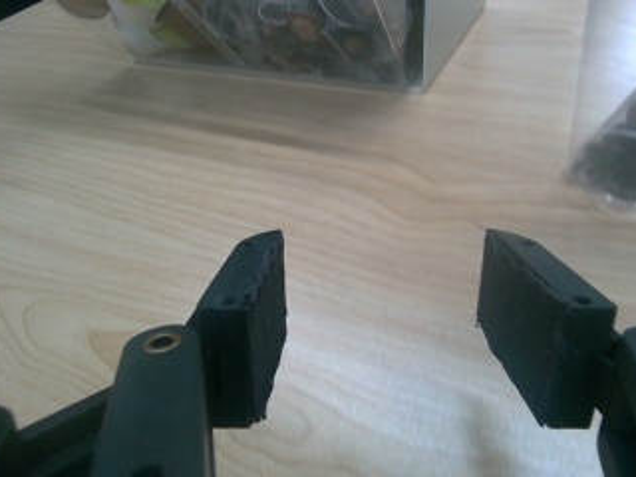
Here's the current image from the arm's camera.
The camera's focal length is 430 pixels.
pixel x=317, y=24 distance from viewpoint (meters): 0.226
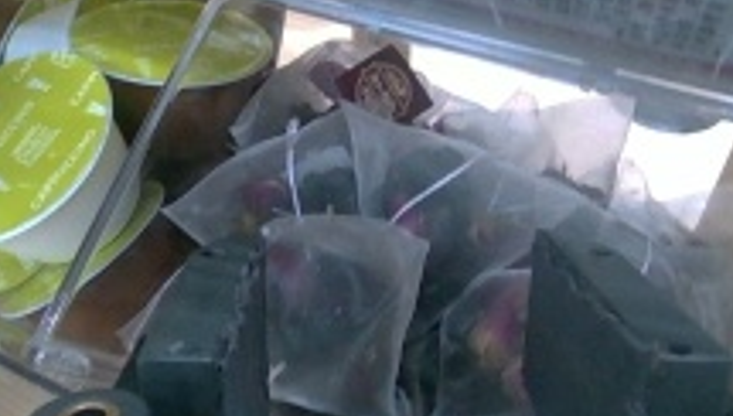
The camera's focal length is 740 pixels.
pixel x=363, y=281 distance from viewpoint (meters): 0.154
